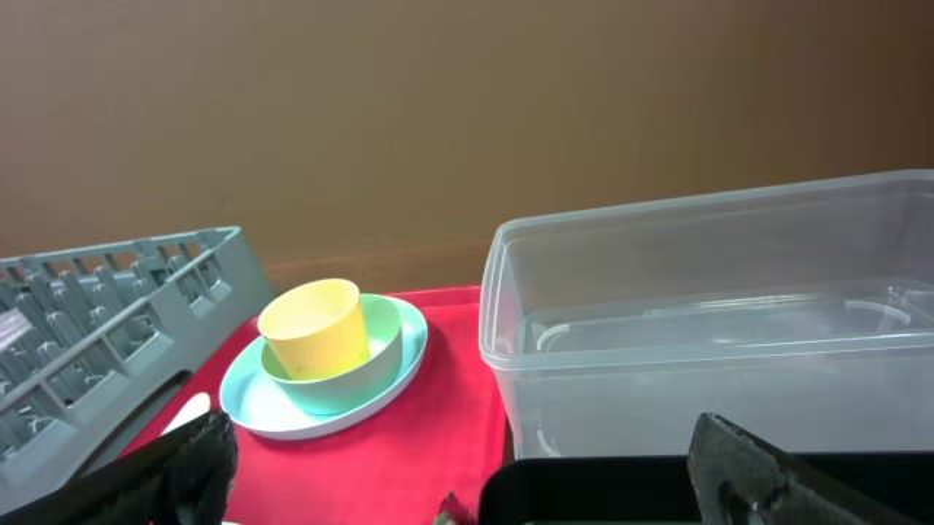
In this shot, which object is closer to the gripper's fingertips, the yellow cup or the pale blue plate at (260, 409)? The yellow cup.
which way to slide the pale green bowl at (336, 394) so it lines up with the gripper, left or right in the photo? Right.
